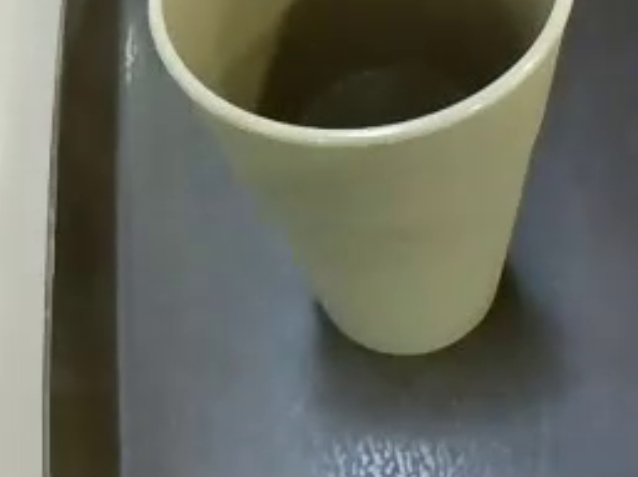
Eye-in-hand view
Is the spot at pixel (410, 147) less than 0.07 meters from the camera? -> No
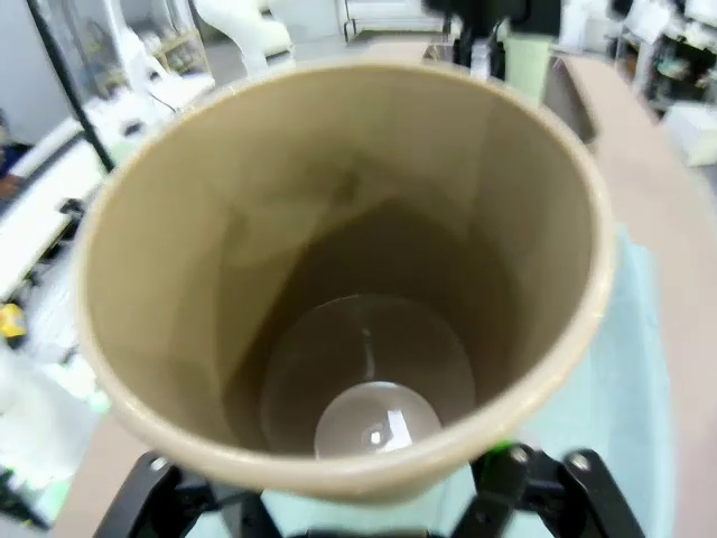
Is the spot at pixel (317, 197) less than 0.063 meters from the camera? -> No
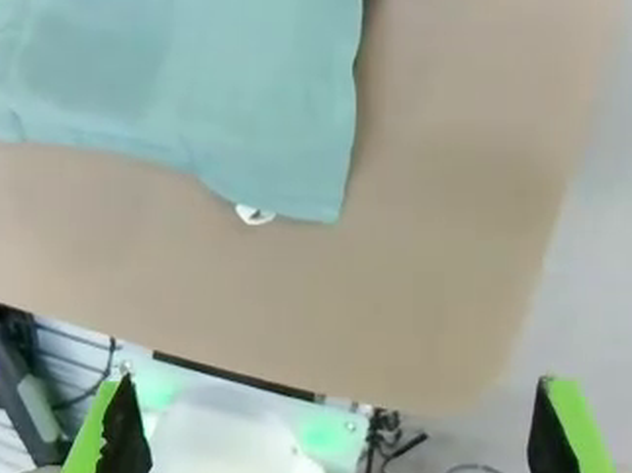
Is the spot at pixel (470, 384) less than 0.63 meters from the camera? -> Yes
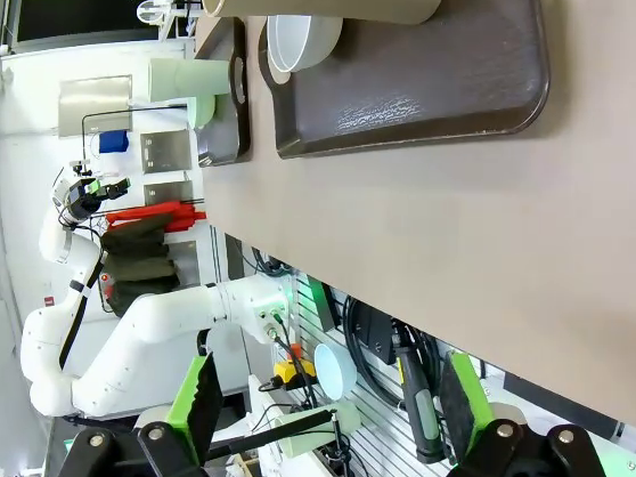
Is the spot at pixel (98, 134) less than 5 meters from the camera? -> Yes
